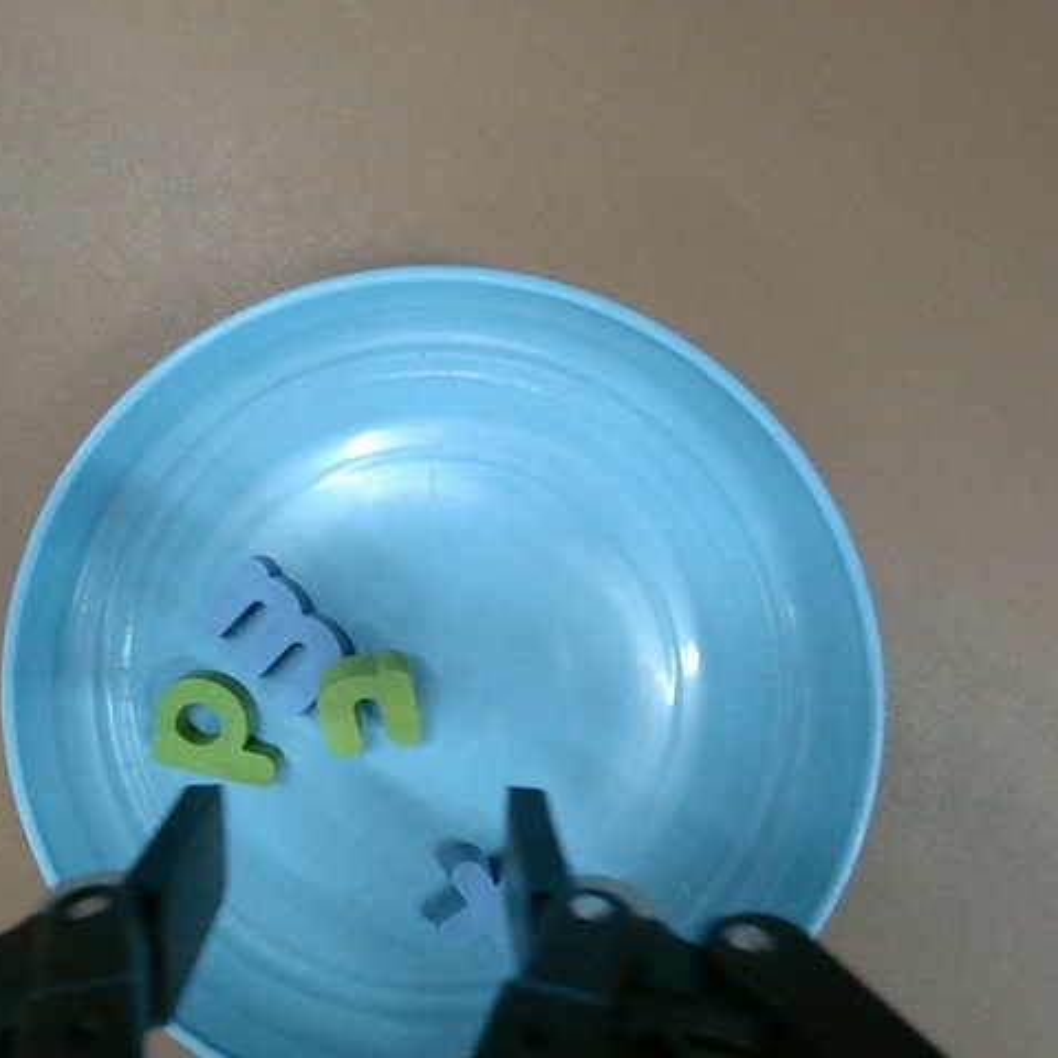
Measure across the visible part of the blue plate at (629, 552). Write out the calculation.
True span ≈ 19.6 cm
Opposite edges: (16, 798), (839, 514)
Span in the image = √((839 - 16)² + (798 - 514)²) = 871 px
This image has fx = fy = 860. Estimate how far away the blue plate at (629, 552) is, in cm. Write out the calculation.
Distance = focal length · true span / span in the image = 860 · 19.6 / 871 = 19.4 cm
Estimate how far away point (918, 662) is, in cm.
21.1
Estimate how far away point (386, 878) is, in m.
0.219
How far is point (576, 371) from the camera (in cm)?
19.3
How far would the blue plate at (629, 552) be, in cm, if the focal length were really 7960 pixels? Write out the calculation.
Distance = focal length · true span / span in the image = 7960 · 19.6 / 871 = 179.1 cm
